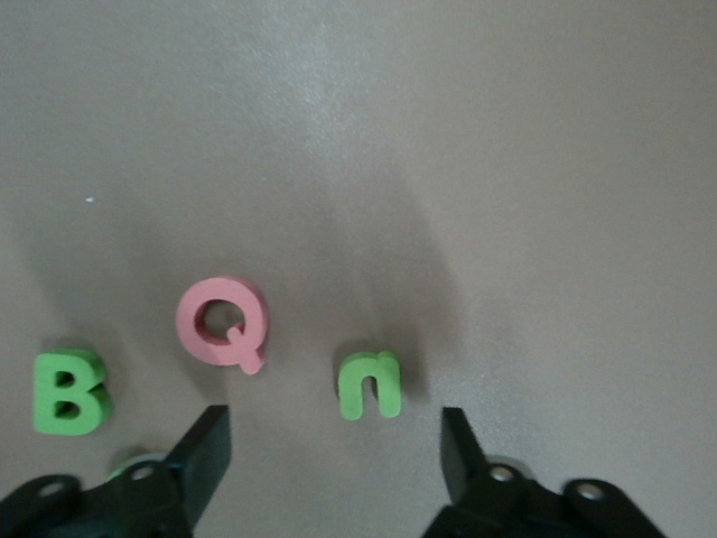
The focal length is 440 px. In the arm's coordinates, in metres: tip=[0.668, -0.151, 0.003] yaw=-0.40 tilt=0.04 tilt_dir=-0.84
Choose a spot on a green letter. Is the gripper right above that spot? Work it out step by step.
Green letter: pixel (73, 404)
Spot straight below the gripper: (335, 426)
Error right in the picture ≈ -0.103 m
Error up in the picture ≈ 0.012 m
Picture right, in the arm's axes = (cos(yaw), sin(yaw)) = (cos(-0.40), sin(-0.40)) = (0.921, -0.389)
Picture up, in the arm's axes = (-sin(yaw), cos(yaw)) = (0.389, 0.921)
Move = error right × picture right + error up × picture up = -0.103 × (0.921, -0.389) + 0.012 × (0.389, 0.921) = (-0.090, 0.051) m
Goal = tip + move = (0.668, -0.151) + (-0.090, 0.051) = (0.578, -0.100) m
Length of the move = √((-0.090)² + 0.051²) = 0.103 m
Lined up (within 0.02 m)? 0.103 ≥ 0.02, so no
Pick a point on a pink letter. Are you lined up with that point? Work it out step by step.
Pink letter: pixel (242, 348)
Spot straight below the gripper: (335, 426)
Error right in the picture ≈ -0.033 m
Error up in the picture ≈ 0.035 m
Picture right, in the arm's axes = (cos(yaw), sin(yaw)) = (cos(-0.40), sin(-0.40)) = (0.921, -0.389)
Picture up, in the arm's axes = (-sin(yaw), cos(yaw)) = (0.389, 0.921)
Move = error right × picture right + error up × picture up = -0.033 × (0.921, -0.389) + 0.035 × (0.389, 0.921) = (-0.017, 0.045) m
Goal = tip + move = (0.668, -0.151) + (-0.017, 0.045) = (0.651, -0.106) m
Length of the move = √((-0.017)² + 0.045²) = 0.048 m
Lined up (within 0.02 m)? 0.048 ≥ 0.02, so no
